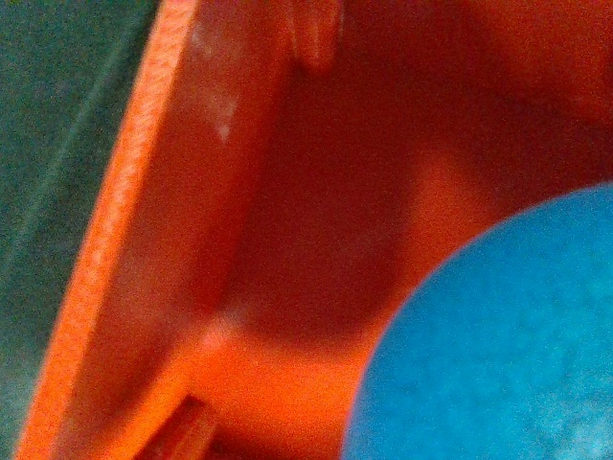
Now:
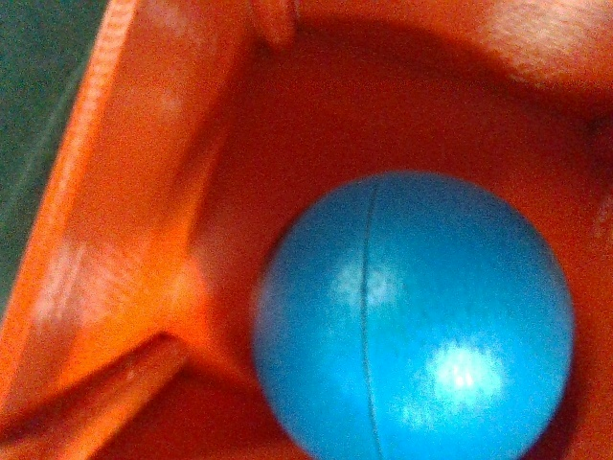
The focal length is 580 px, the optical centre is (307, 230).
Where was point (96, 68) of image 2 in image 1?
[135, 122]
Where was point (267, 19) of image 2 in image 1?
[310, 41]
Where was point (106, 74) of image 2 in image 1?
[149, 129]
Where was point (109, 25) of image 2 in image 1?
[152, 64]
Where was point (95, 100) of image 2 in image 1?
[134, 164]
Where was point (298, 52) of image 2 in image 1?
[337, 75]
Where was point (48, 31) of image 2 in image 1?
[55, 57]
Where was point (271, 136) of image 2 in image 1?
[309, 170]
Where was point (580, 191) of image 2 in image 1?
out of view
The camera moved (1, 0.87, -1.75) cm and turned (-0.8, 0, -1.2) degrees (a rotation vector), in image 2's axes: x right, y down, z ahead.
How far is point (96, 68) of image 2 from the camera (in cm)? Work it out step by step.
Same point in image 1: (135, 122)
Lens distortion: small
With the camera's turn undone = (135, 122) rotated by (0.8, 0, 1.2) degrees = (137, 110)
Parallax in y = 110 - 68 = 42 px
Pixels from centre = 110 - 230 = -120 px
Depth = (focal length * move down - pixels from centre * move ahead) / parallax = (580 * 0.87 - (-120) * (-1.75)) / 42 = (504.6 - 210) / 42 = 294.6 / 42 = 7.0 cm
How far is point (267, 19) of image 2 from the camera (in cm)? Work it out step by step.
Same point in image 1: (310, 41)
Lens distortion: small
With the camera's turn undone = (310, 41) rotated by (0.8, 0, 1.2) degrees = (314, 32)
Parallax in x = 314 - 267 = 47 px
Pixels from centre = 314 - 307 = 7 px
Depth = (focal length * move right - pixels from centre * move ahead) / parallax = (580 * 1 - 7 * (-1.75)) / 47 = (580 - (-12.25)) / 47 = 592.25 / 47 = 12.6 cm
